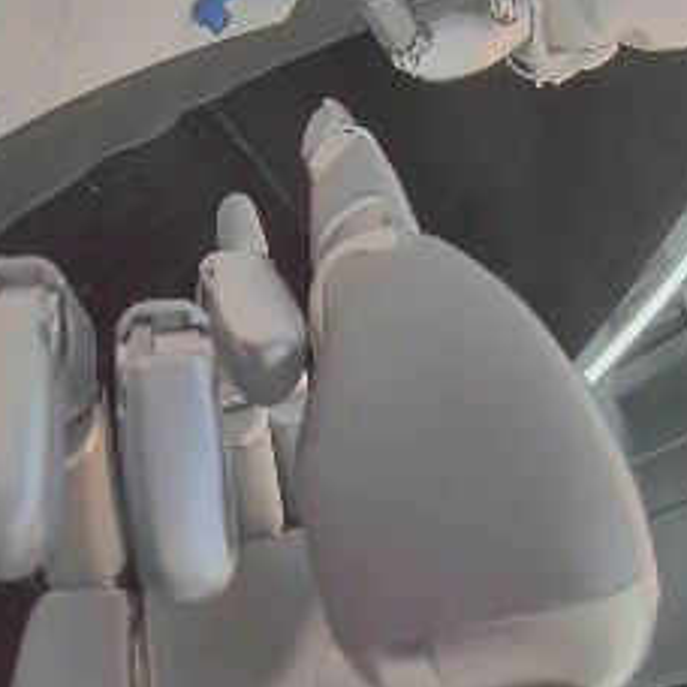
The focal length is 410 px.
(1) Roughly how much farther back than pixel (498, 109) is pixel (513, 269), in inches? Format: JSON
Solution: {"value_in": 8.8}
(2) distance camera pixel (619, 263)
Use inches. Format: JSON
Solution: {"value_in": 40.1}
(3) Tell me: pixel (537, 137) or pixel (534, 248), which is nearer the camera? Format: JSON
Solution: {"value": "pixel (537, 137)"}
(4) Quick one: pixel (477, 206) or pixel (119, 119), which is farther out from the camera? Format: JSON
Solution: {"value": "pixel (477, 206)"}
